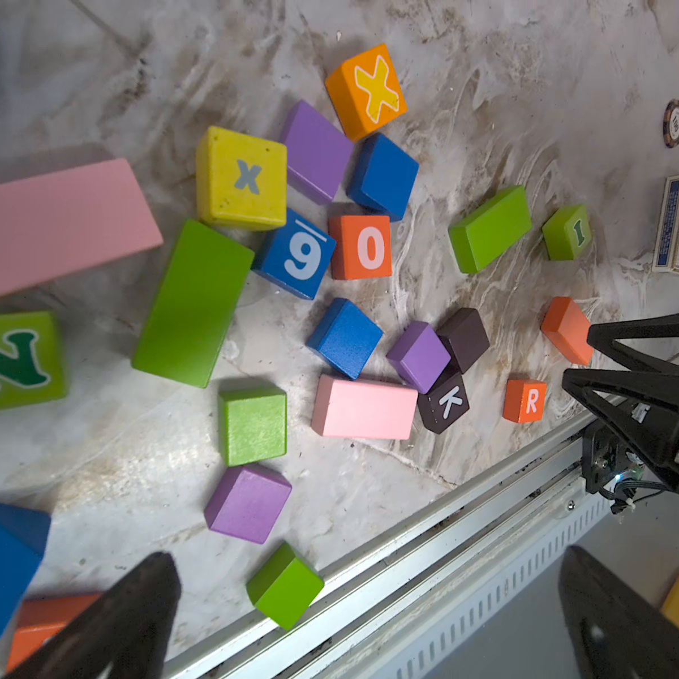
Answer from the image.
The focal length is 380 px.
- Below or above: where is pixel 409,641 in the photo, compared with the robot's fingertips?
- Pixel 409,641 appears below the robot's fingertips in the photo.
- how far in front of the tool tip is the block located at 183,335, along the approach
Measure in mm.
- About 80 millimetres.
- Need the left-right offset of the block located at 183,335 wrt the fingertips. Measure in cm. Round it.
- 8 centimetres left, more or less.
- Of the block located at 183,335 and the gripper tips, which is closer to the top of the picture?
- The block located at 183,335 is nearer the top of the picture than the gripper tips.
